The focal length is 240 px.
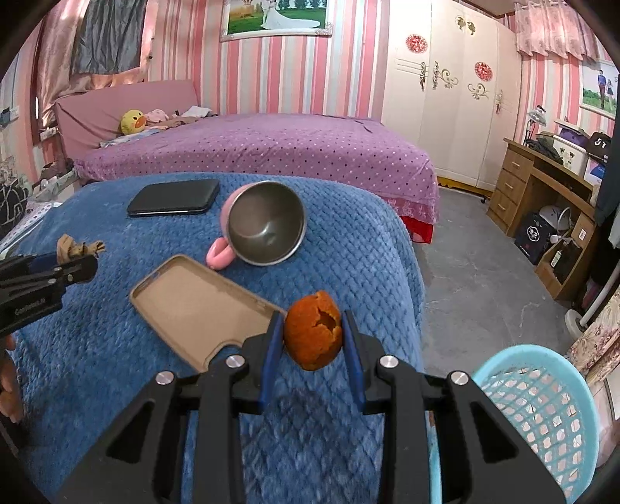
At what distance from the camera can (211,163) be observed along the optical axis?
0.89 m

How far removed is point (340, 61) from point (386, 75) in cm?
77.1

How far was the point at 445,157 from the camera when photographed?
1980 mm

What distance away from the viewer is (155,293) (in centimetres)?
18.5

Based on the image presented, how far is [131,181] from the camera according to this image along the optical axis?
15.17 inches

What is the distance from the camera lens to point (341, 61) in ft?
6.59

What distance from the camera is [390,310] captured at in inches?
7.42

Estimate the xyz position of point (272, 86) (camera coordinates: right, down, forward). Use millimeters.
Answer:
(-446, -1955, 2250)

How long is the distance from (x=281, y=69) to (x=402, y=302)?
2920 mm

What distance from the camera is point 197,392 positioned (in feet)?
0.20

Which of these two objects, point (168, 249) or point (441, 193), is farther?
point (441, 193)

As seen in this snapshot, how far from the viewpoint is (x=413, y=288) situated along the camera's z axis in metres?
0.32

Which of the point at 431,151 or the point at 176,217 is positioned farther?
the point at 431,151

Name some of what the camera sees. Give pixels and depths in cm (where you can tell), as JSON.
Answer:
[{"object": "wooden desk", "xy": [542, 185]}, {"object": "purple bed", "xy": [271, 147], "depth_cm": 85.5}, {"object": "orange peel", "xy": [312, 335], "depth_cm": 10.1}, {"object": "light blue mesh basket", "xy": [542, 403]}]

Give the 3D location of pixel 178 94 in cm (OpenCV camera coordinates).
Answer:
(-151.3, -183.3, 195.3)

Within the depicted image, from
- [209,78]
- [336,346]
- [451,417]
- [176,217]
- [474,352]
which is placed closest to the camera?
[451,417]

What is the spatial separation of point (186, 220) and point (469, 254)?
1407mm

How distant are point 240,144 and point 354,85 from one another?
2107mm
